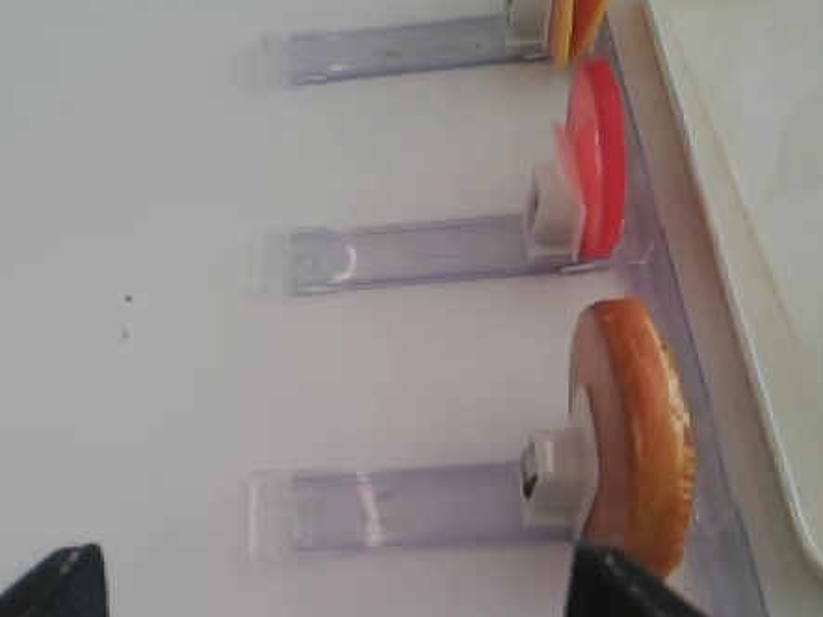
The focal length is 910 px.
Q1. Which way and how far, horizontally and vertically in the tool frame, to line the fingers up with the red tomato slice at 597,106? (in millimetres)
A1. Right: 104 millimetres, then up: 37 millimetres.

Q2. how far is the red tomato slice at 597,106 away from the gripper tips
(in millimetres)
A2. ~282 millimetres.

